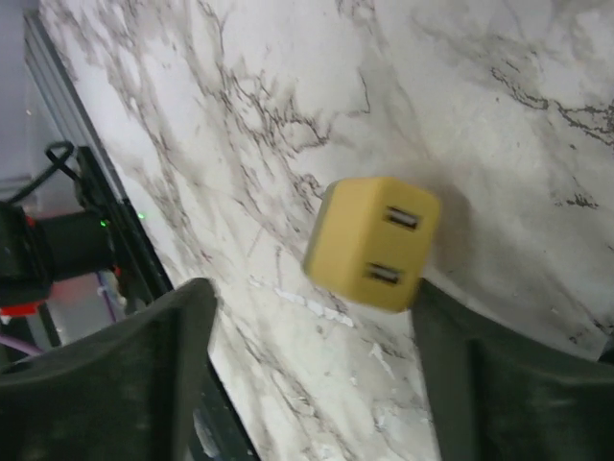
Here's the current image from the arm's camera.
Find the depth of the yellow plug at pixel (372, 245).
0.123 m
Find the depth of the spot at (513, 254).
0.135 m
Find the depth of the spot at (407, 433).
0.191 m
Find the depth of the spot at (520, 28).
0.119 m
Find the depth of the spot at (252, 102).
0.221 m
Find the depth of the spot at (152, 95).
0.306 m
